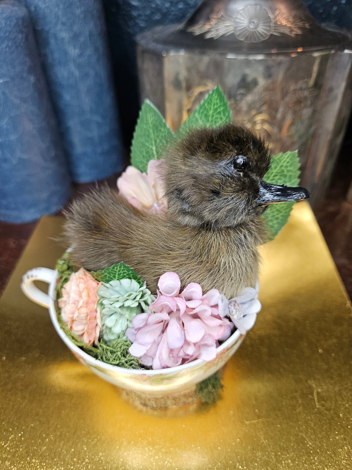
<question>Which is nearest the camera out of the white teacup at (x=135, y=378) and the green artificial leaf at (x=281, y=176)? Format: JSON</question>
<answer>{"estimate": "white teacup"}</answer>
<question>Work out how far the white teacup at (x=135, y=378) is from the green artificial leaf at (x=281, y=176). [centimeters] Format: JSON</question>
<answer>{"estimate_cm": 10.9}</answer>
